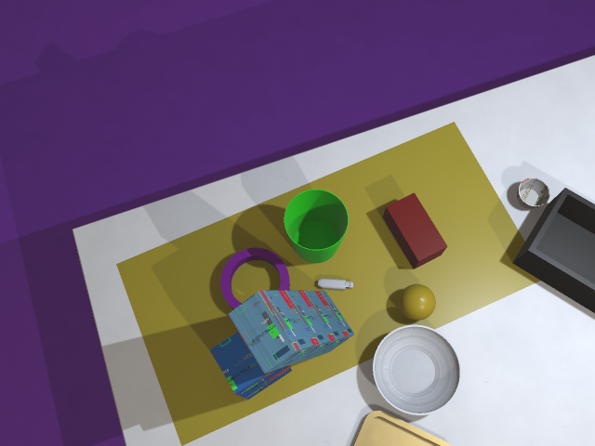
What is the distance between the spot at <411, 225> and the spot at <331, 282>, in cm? 14.5
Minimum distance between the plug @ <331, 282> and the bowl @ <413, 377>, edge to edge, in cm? 9.0
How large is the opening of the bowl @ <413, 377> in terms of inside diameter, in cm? 11.7
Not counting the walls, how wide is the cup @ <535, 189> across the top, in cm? 4.4
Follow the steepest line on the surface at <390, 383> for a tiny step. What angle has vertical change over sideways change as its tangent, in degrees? 40
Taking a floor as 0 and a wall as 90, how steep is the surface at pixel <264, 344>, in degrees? 21
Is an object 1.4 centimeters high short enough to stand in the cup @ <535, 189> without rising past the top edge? Yes
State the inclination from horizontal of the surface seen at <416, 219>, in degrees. 0
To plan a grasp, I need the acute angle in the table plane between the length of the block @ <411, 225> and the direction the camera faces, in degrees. 23
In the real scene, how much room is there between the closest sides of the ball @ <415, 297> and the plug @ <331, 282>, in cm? 6.9
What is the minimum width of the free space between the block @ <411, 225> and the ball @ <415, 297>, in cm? 2.9
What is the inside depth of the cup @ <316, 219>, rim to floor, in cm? 10.5
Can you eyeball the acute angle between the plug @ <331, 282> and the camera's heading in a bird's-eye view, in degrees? 81
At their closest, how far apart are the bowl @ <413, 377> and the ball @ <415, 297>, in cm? 1.0
